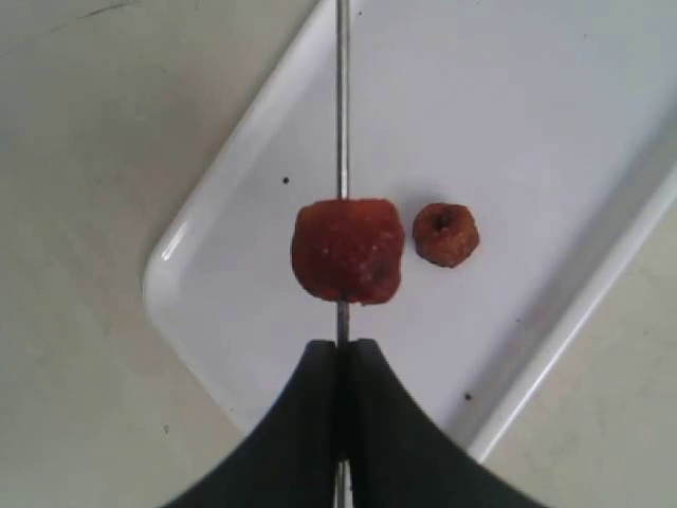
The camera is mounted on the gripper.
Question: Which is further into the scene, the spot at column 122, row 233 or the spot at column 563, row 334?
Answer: spot at column 122, row 233

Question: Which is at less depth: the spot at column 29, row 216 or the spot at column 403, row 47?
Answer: spot at column 403, row 47

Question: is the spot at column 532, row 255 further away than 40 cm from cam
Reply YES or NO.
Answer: NO

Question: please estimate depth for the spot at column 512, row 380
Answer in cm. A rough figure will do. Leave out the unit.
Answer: 19

